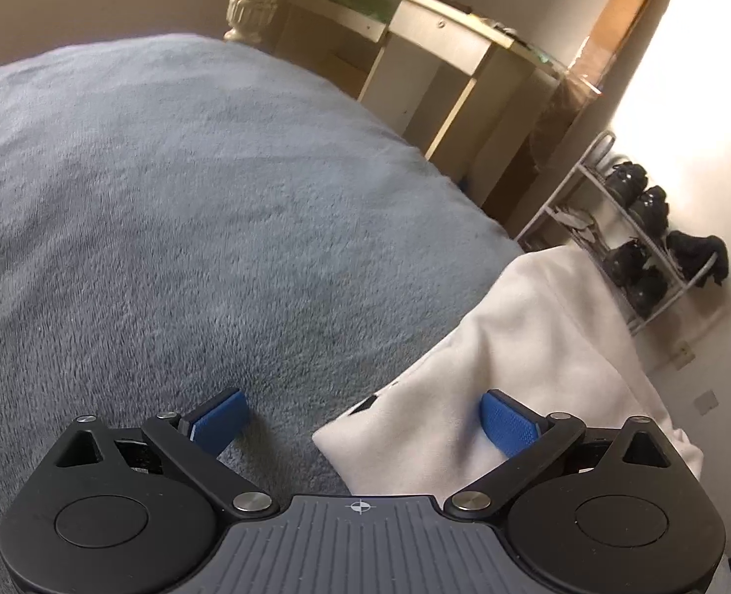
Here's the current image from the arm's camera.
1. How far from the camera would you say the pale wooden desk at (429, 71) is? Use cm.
95.6
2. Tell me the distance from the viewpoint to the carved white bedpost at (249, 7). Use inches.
18.2
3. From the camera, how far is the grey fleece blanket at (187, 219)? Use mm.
204
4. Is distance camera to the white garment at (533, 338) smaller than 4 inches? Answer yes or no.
no
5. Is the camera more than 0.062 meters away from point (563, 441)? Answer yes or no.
yes
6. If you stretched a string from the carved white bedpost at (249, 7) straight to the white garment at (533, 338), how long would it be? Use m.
0.649
